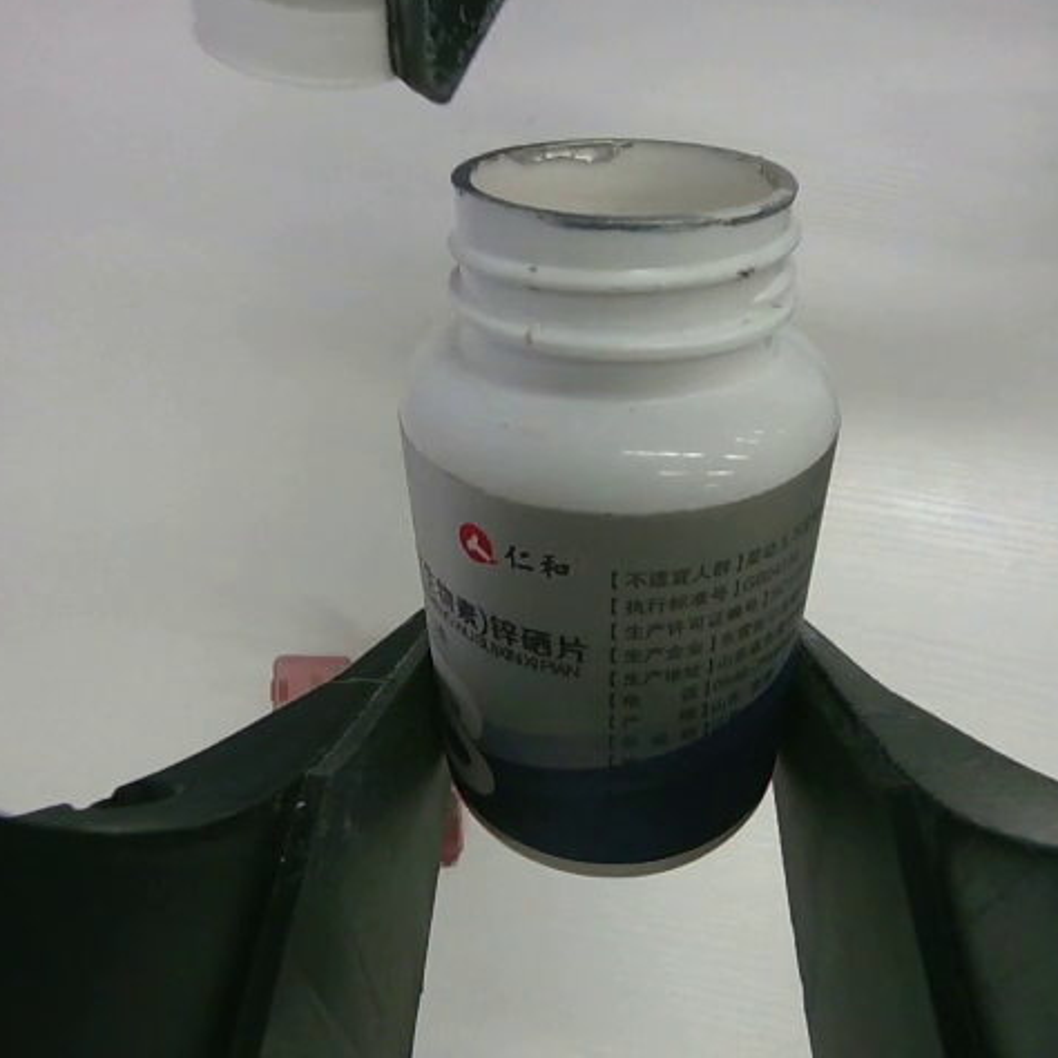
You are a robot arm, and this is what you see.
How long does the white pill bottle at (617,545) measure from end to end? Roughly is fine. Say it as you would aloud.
Nine centimetres.

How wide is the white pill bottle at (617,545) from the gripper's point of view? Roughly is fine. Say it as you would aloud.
Five centimetres.

